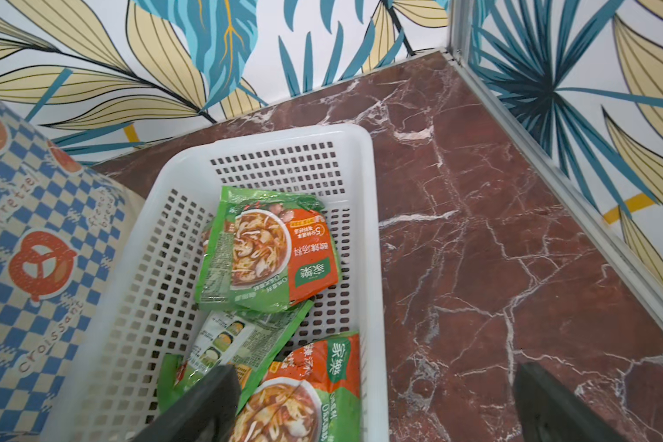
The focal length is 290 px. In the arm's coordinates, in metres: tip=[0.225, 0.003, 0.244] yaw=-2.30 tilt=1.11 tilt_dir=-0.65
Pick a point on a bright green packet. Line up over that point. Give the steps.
Bright green packet: pixel (243, 338)
Spot straight below the gripper: (415, 421)
Error right in the image ≈ -0.184 m
Error up in the image ≈ 0.071 m
Image right, in the arm's axes = (cos(yaw), sin(yaw)) = (cos(-2.30), sin(-2.30)) = (-0.666, -0.746)
Image up, in the arm's axes = (-sin(yaw), cos(yaw)) = (0.746, -0.666)
Move = error right × image right + error up × image up = -0.184 × (-0.666, -0.746) + 0.071 × (0.746, -0.666) = (0.176, 0.090) m
Goal = tip + move = (0.225, 0.003) + (0.176, 0.090) = (0.401, 0.093) m
Length of the move = √(0.176² + 0.090²) = 0.198 m
Lined up before moving (within 0.02 m)? 0.198 ≥ 0.02, so no
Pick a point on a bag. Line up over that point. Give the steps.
Bag: pixel (269, 256)
Spot straight below the gripper: (415, 421)
Error right in the image ≈ -0.167 m
Error up in the image ≈ 0.159 m
Image right, in the arm's axes = (cos(yaw), sin(yaw)) = (cos(-2.30), sin(-2.30)) = (-0.666, -0.746)
Image up, in the arm's axes = (-sin(yaw), cos(yaw)) = (0.746, -0.666)
Move = error right × image right + error up × image up = -0.167 × (-0.666, -0.746) + 0.159 × (0.746, -0.666) = (0.230, 0.019) m
Goal = tip + move = (0.225, 0.003) + (0.230, 0.019) = (0.455, 0.022) m
Length of the move = √(0.230² + 0.019²) = 0.231 m
Lined up before moving (within 0.02 m)? 0.231 ≥ 0.02, so no
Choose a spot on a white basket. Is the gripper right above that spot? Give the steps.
White basket: pixel (147, 321)
Spot straight below the gripper: (415, 421)
Error right in the image ≈ -0.263 m
Error up in the image ≈ 0.075 m
Image right, in the arm's axes = (cos(yaw), sin(yaw)) = (cos(-2.30), sin(-2.30)) = (-0.666, -0.746)
Image up, in the arm's axes = (-sin(yaw), cos(yaw)) = (0.746, -0.666)
Move = error right × image right + error up × image up = -0.263 × (-0.666, -0.746) + 0.075 × (0.746, -0.666) = (0.231, 0.146) m
Goal = tip + move = (0.225, 0.003) + (0.231, 0.146) = (0.456, 0.149) m
Length of the move = √(0.231² + 0.146²) = 0.273 m
Lined up (within 0.02 m)? 0.273 ≥ 0.02, so no
